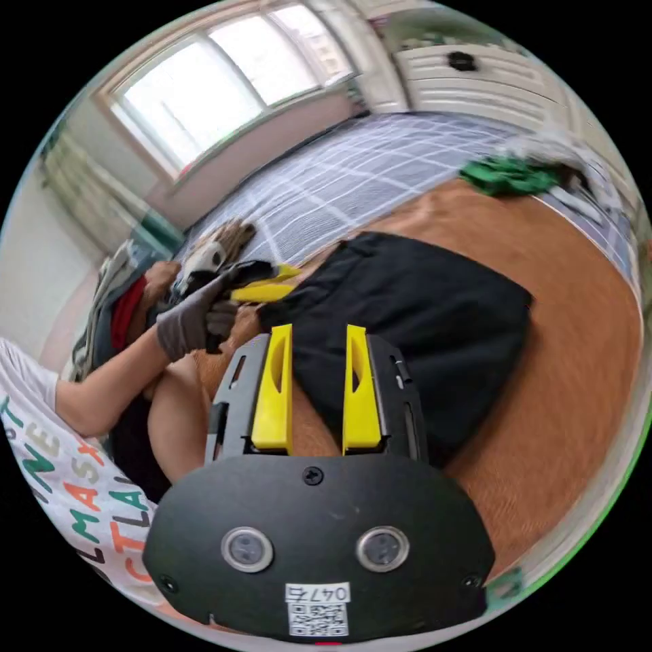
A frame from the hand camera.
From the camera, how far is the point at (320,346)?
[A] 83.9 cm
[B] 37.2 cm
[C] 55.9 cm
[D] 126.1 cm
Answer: [B]
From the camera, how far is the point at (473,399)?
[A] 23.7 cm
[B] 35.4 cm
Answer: [A]
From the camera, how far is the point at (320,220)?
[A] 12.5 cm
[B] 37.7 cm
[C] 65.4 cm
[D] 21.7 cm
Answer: [C]
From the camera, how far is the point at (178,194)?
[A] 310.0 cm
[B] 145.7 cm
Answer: [B]
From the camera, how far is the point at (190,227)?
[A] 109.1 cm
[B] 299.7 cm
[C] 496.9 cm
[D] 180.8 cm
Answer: [D]
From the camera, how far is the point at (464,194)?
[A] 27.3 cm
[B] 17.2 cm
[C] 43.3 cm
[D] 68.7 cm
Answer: [C]
